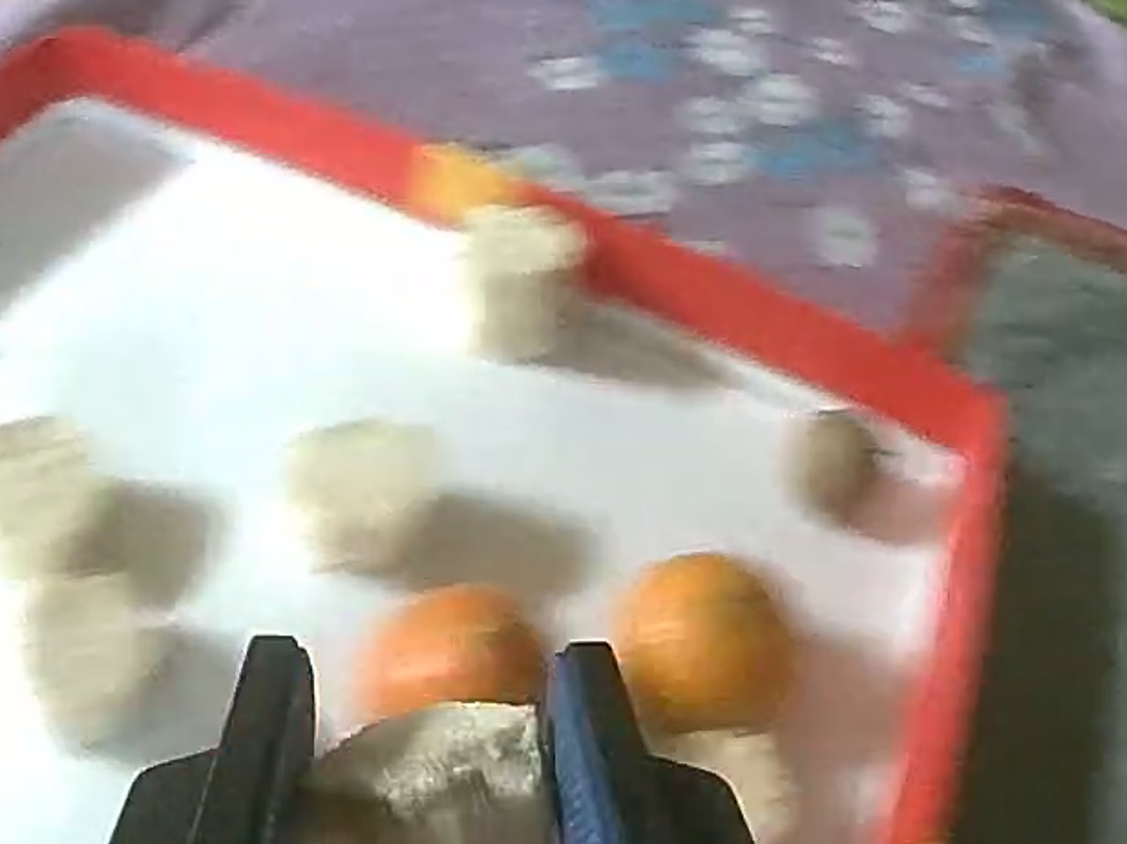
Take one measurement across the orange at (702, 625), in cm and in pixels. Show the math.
Physical size ≈ 3.1 cm
Opposite edges: (699, 552), (708, 727)
Size in the image = √((708 - 699)² + (727 - 552)²) = 175 px
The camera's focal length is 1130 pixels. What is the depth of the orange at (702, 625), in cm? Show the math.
Depth = focal length · physical size / size in the image = 1130 · 3.1 / 175 = 20.0 cm
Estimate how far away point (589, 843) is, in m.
0.091
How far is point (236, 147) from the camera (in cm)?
29.1
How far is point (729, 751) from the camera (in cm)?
18.2
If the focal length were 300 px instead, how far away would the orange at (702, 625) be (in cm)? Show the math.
Depth = focal length · physical size / size in the image = 300 · 3.1 / 175 = 5.3 cm
